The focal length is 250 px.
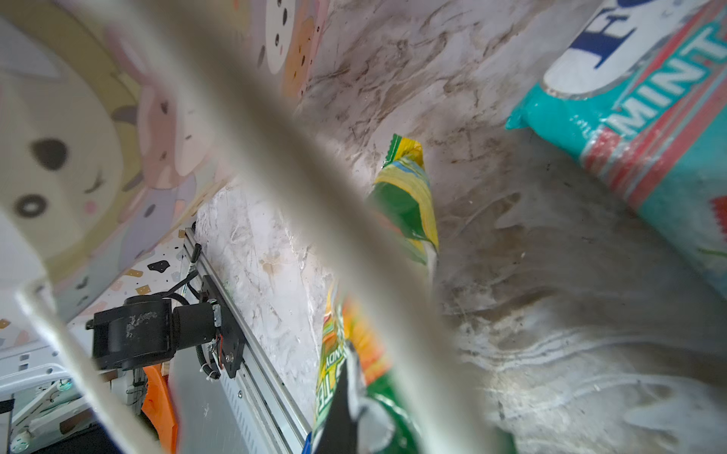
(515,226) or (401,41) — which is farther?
(401,41)

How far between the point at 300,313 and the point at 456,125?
0.230 m

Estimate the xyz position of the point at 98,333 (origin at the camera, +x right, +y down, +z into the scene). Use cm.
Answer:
(-33.3, 13.0, 32.5)

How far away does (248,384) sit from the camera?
0.360 metres

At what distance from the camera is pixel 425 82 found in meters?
0.185

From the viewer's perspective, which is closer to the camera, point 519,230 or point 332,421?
point 332,421

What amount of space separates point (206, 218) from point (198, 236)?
0.062m

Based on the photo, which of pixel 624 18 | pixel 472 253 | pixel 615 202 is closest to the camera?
pixel 624 18

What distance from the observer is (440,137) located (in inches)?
6.88

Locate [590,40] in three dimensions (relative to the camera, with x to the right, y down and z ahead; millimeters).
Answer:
(90, -67, 98)

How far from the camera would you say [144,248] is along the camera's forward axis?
12.4cm

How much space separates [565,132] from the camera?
104 millimetres

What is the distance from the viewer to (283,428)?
295 millimetres

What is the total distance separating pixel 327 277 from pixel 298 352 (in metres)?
0.094

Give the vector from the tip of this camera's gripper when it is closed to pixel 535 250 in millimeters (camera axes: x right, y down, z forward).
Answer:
(95, -38, 40)

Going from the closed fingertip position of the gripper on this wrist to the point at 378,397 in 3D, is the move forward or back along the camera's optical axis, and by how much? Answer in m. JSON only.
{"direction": "back", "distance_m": 0.026}

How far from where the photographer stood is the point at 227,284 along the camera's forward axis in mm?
435

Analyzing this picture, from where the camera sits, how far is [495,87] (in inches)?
5.97

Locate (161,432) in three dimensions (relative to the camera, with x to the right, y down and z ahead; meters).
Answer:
(-0.536, 0.528, 0.691)

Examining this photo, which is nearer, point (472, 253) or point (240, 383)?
point (472, 253)

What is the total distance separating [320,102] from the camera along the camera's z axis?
10.72 inches

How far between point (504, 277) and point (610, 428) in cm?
7.1

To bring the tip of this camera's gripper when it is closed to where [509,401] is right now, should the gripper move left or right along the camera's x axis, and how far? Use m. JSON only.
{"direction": "right", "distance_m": 0.084}

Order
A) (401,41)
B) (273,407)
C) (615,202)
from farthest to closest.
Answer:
(273,407), (401,41), (615,202)

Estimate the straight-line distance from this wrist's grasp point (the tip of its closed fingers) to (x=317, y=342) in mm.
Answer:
178

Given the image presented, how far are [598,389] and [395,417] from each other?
115 mm

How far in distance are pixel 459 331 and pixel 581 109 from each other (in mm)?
124
